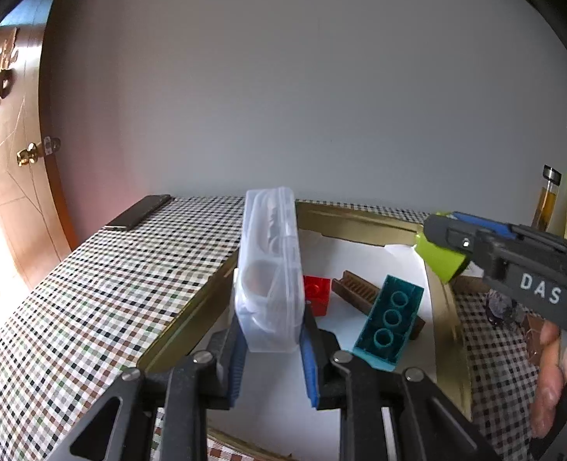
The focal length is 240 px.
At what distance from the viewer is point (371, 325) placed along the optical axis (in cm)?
13.9

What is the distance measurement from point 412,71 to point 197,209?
505mm

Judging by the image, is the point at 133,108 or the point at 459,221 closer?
the point at 459,221

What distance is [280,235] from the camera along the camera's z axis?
10.0 cm

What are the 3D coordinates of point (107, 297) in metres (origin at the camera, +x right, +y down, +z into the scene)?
(-0.199, 0.072, 0.206)

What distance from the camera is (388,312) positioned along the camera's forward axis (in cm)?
14.0

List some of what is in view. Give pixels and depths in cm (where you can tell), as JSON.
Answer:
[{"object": "gold tin", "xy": [445, 360], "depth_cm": 12.7}, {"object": "red brick", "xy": [317, 293], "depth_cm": 19.5}, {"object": "clear plastic case", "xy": [270, 270]}]

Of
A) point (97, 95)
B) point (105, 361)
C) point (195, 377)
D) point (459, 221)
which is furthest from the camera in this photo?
point (97, 95)

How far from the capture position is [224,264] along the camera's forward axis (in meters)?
0.189

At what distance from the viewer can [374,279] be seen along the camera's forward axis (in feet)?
0.803

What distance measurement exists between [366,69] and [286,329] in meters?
0.468

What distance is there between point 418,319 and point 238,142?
0.434 m

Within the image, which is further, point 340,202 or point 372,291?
point 340,202

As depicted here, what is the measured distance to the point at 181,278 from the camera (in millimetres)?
246

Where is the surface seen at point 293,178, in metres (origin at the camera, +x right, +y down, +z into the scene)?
(0.021, -0.106, 0.477)

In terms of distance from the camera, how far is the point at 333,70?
1.208 feet

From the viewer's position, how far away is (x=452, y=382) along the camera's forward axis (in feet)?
0.339

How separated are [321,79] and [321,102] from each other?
0.047 m
